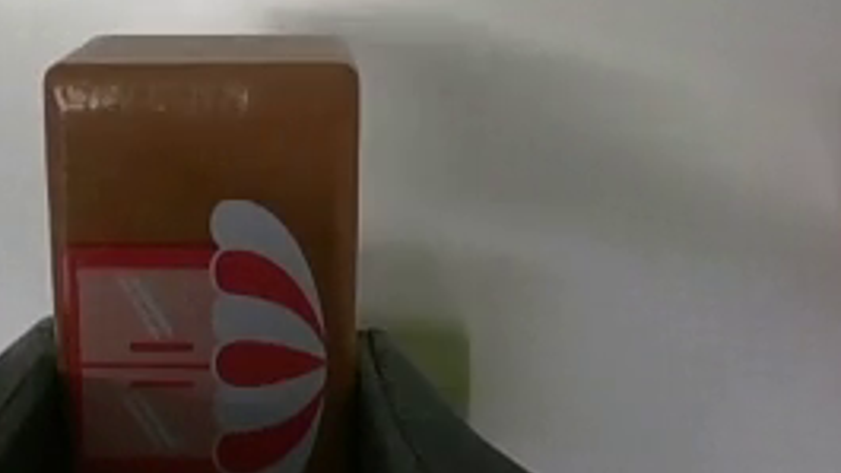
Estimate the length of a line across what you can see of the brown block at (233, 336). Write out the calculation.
True size ~ 2.8 cm
Opposite edges: (61, 336), (353, 336)
Size in the image = 353 - 61 = 292 px
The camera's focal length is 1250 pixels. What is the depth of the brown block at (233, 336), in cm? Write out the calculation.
Distance = focal length * true size / size in the image = 1250 * 2.8 / 292 = 12.0 cm
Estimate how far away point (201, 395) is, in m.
0.121
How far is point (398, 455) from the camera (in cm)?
10.1
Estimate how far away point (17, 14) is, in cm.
22.1
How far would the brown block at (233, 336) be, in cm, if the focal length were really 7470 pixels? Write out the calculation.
Distance = focal length * true size / size in the image = 7470 * 2.8 / 292 = 71.6 cm
